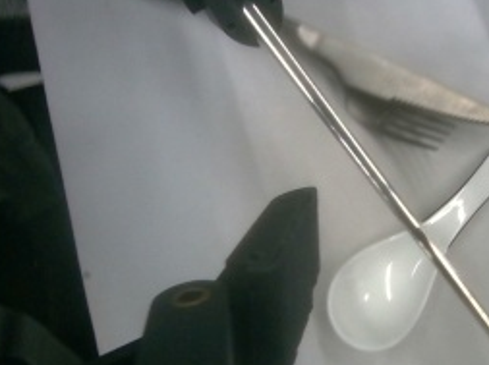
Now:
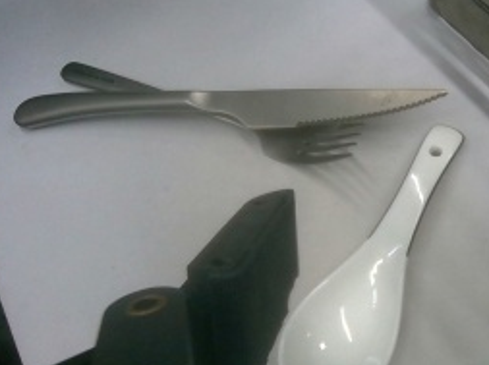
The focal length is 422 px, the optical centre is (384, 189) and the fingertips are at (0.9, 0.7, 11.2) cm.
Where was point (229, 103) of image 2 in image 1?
[334, 52]
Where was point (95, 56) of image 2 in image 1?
out of view
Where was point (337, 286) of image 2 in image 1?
[386, 251]
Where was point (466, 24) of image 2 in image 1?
out of view
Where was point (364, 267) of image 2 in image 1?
[412, 244]
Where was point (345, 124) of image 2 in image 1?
[429, 116]
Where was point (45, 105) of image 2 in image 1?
out of view
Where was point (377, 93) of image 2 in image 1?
[467, 101]
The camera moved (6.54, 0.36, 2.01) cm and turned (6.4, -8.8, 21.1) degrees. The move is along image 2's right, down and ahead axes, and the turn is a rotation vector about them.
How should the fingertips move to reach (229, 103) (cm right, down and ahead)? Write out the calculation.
Match in image 1: (334, 52)
Lens distortion: small
Without the rotation = (334, 52) rotated by (-6.4, 8.8, -21.1) degrees = (362, 117)
Shift in x = 362 - 229 = 133 px
Pixels from centre = 362 - 384 = -22 px
Depth = (focal length * move right - pixels from centre * move ahead) / shift = (422 * 6.54 - (-22) * 2.01) / 133 = (2759.88 - (-44.22)) / 133 = 2804.1 / 133 = 21.1 cm
Right of the camera = (x - centre x) * depth / focal length = (229 - 384) * 21.1 / 422 = -7.8 cm
Down from the camera = (y - centre y) * depth / focal length = (103 - 189) * 21.1 / 422 = -4.3 cm
From the fingertips = (right, down, depth) - fingertips = (-7.8, -4.3, 21.1) - (0.9, 0.7, 11.2) = (-8.7, -5.0, 9.9) cm
Between the fingers? no
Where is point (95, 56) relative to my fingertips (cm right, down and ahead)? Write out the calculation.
Match in image 1: out of view, so can't triangulate
Estimated depth ~ 24.5 cm
Right of the camera = (x - centre x) * depth / focal length = (95 - 384) * 24.5 / 422 = -16.8 cm
Down from the camera = (y - centre y) * depth / focal length = (56 - 189) * 24.5 / 422 = -7.7 cm
From the fingertips = (right, down, depth) - fingertips = (-16.8, -7.7, 24.5) - (0.9, 0.7, 11.2) = (-17.7, -8.4, 13.3) cm
Between the fingers? no
